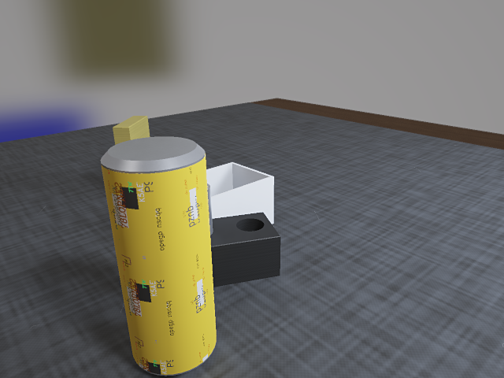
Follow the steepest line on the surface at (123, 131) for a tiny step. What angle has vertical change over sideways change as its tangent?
89 degrees

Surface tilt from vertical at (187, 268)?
0 degrees

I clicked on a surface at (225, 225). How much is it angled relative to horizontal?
0 degrees

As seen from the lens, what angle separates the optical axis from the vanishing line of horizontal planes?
22 degrees

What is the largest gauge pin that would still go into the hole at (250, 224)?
24 mm

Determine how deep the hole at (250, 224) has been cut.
12 mm

